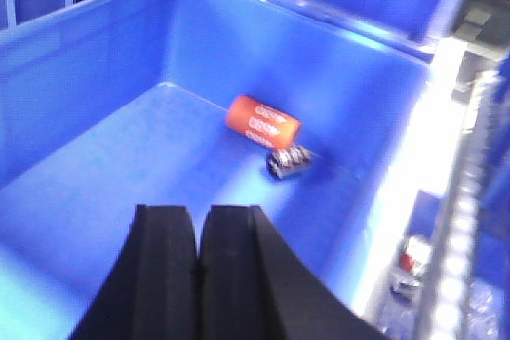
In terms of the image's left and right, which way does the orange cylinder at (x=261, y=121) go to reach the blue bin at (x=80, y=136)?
left
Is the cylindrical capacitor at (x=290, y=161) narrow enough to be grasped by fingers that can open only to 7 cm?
yep
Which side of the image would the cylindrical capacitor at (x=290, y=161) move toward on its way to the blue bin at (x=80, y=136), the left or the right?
left
